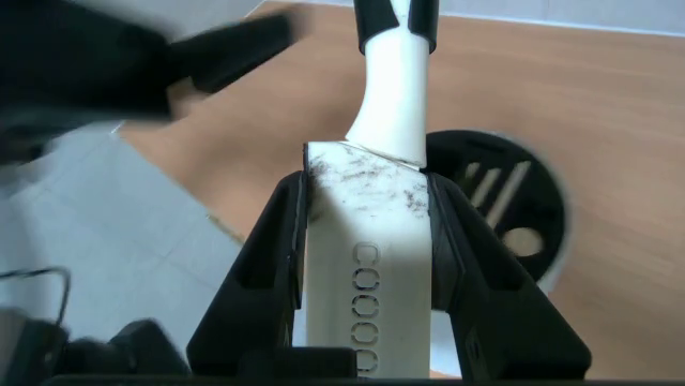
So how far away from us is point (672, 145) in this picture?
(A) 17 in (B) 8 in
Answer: (A)
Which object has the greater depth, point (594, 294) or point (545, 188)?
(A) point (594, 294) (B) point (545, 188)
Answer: (A)
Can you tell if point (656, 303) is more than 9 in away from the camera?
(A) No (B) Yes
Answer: (B)
